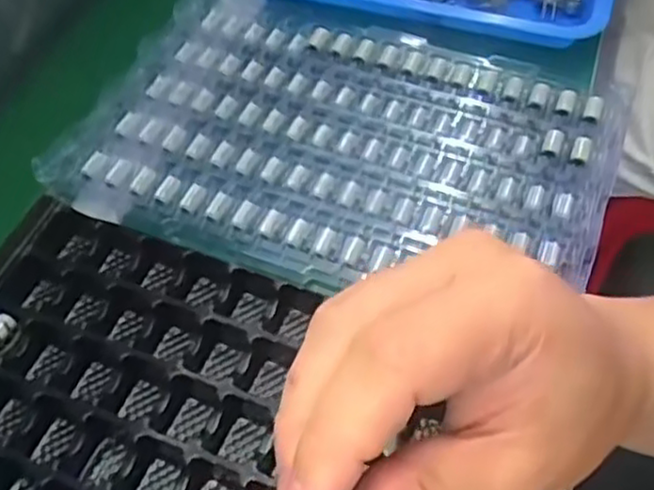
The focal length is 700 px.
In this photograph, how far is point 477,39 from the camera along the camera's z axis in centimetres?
59.5

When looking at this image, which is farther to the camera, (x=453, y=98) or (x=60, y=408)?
(x=453, y=98)

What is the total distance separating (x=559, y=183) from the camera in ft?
1.564

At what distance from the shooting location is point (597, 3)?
616mm

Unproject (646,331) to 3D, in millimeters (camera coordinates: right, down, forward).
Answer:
(117, 32, 256)

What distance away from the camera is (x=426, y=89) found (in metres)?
0.524

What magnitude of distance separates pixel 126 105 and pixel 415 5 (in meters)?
0.248

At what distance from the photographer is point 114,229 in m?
0.463

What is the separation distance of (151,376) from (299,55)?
0.276 metres

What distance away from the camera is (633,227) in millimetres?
925

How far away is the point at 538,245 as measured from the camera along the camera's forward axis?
45.2 centimetres

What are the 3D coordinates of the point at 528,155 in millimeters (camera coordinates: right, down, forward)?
(142, -63, 491)

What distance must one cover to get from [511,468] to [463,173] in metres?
0.309

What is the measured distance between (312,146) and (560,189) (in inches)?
6.86

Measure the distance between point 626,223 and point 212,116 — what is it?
0.625 m

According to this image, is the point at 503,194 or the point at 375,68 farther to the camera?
the point at 375,68

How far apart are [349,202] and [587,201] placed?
159mm

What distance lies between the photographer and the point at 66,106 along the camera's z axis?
71.66 inches

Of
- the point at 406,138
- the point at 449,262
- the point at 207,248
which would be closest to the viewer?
the point at 449,262

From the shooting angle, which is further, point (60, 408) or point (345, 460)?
point (60, 408)

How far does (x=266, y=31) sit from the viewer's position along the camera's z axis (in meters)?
0.575

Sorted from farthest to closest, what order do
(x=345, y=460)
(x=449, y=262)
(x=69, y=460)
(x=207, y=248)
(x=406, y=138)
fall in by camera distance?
(x=406, y=138), (x=207, y=248), (x=69, y=460), (x=449, y=262), (x=345, y=460)

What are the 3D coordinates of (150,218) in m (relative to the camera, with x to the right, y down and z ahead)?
(-0.117, -0.018, 0.471)
